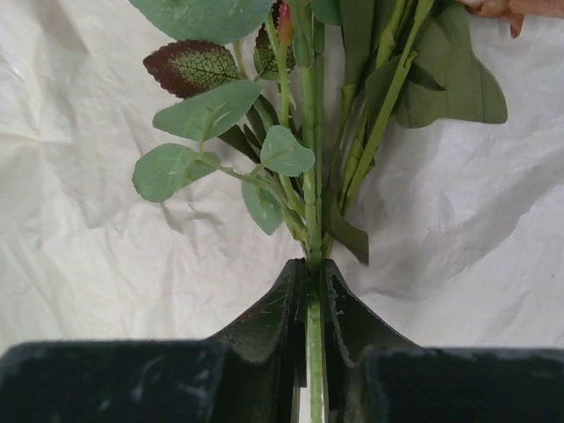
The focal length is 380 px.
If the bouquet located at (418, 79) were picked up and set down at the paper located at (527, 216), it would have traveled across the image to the right.
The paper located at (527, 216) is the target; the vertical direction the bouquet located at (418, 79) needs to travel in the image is down.
